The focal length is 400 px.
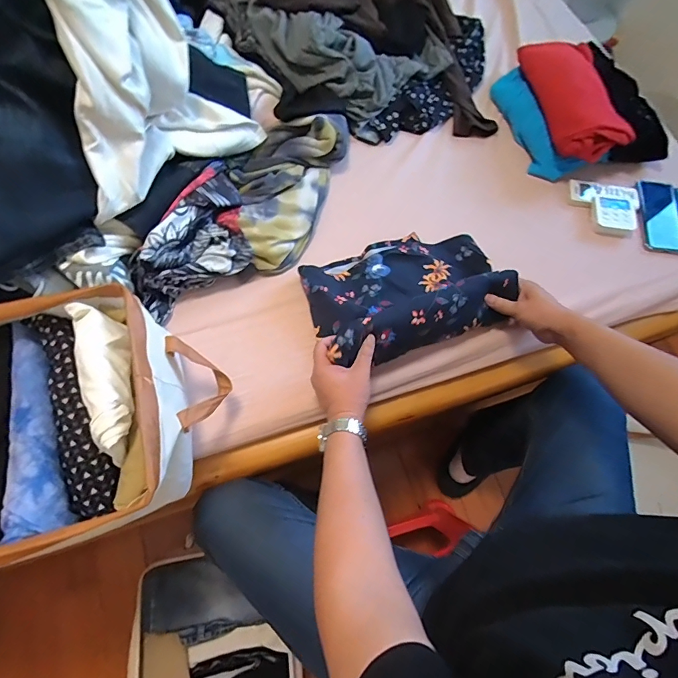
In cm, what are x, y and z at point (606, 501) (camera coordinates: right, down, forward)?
(38.5, 23.4, 57.4)

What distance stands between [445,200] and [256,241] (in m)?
0.462

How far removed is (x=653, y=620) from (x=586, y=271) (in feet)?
2.424

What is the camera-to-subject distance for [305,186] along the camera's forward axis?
2.435 ft

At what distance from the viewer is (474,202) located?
2.841 ft

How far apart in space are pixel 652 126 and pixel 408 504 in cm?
99.3

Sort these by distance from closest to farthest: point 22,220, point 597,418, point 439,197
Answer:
point 22,220 → point 597,418 → point 439,197

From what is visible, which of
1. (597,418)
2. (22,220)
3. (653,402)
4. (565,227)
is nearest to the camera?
(653,402)

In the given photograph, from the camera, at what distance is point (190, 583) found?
834 millimetres

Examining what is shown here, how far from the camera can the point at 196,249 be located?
2.158ft

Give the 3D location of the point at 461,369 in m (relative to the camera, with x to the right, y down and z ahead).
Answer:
(0.212, 0.053, 0.691)

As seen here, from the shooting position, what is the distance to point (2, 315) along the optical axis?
511 mm

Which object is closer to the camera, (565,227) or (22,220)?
(22,220)

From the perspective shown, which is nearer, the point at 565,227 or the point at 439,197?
the point at 565,227

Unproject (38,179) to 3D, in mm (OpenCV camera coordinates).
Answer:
(-381, -202, 507)

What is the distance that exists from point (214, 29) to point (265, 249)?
507 mm

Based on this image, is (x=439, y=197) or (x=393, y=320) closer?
(x=393, y=320)

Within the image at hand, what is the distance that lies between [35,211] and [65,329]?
0.510ft

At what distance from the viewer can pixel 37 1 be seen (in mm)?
456

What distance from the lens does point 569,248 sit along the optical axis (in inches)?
32.24

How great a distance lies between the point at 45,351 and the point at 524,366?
2.460 feet

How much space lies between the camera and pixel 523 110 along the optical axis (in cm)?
83.4

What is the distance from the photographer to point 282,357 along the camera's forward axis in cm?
65.7
